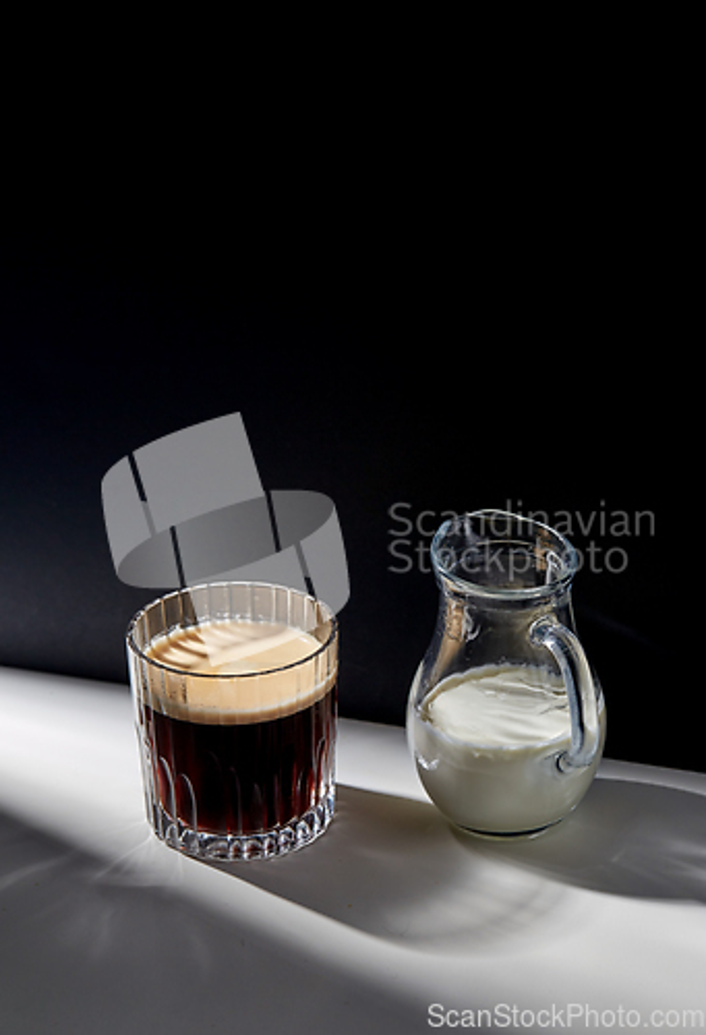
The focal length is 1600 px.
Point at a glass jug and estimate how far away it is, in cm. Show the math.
Pixel: (504, 679)
Edges: (499, 514), (508, 833)
Span in pixels = sqrt((508 - 499)^2 + (833 - 514)^2) = 319 px
Actual span ≈ 12.1 cm
Depth = focal length * actual span / span in pixels = 1600 * 12.1 / 319 = 60.7 cm
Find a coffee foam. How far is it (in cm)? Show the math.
Pixel: (237, 671)
Edges: (148, 675), (332, 669)
Span in pixels = sqrt((332 - 148)^2 + (675 - 669)^2) = 184 px
Actual span ≈ 7.0 cm
Depth = focal length * actual span / span in pixels = 1600 * 7.0 / 184 = 60.9 cm
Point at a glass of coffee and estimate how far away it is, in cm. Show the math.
Pixel: (237, 717)
Edges: (228, 582), (243, 858)
Span in pixels = sqrt((243 - 228)^2 + (858 - 582)^2) = 276 px
Actual span ≈ 10.6 cm
Depth = focal length * actual span / span in pixels = 1600 * 10.6 / 276 = 61.4 cm
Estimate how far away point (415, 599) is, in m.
0.683
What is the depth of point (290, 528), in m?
0.687
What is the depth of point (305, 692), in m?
0.609
